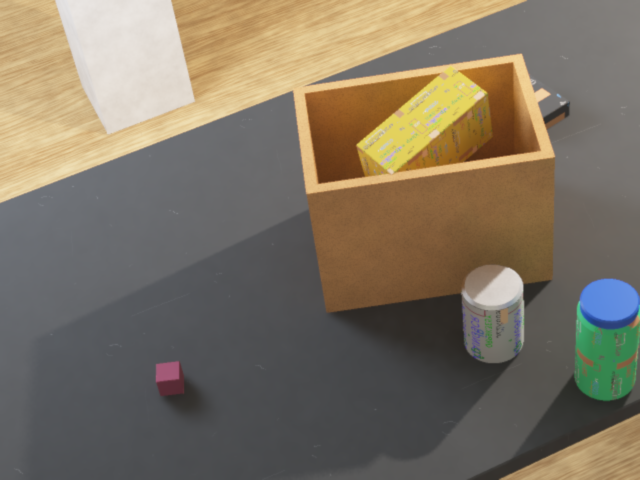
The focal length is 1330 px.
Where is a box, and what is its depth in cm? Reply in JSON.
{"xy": [430, 128], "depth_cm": 162.3}
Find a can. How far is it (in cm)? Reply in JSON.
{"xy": [492, 313], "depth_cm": 158.8}
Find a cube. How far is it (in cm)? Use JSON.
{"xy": [170, 378], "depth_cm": 166.7}
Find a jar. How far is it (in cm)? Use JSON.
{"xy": [607, 339], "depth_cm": 151.6}
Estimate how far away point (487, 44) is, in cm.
209.8
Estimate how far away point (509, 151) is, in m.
1.83
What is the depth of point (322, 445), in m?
1.61
